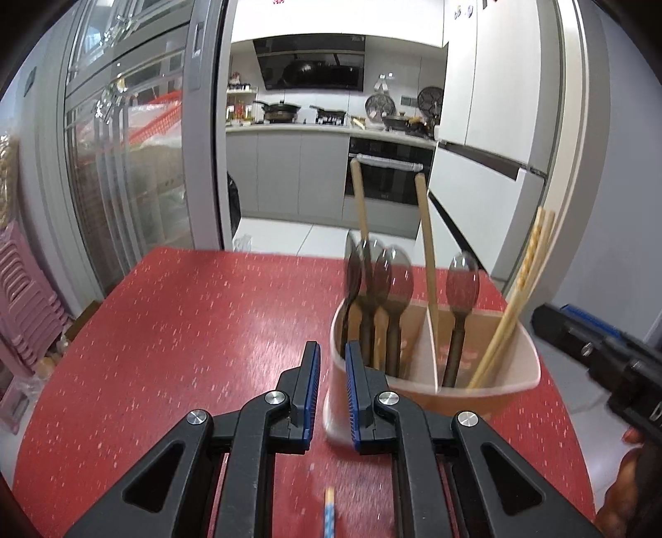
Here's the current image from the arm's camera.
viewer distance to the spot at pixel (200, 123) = 351mm
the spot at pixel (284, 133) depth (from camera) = 1607mm
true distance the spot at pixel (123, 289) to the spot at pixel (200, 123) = 342mm
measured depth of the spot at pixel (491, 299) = 427mm
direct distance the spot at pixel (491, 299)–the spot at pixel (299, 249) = 1389mm
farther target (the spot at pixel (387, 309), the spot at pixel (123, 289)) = the spot at pixel (123, 289)
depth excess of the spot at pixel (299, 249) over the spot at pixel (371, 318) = 1493mm
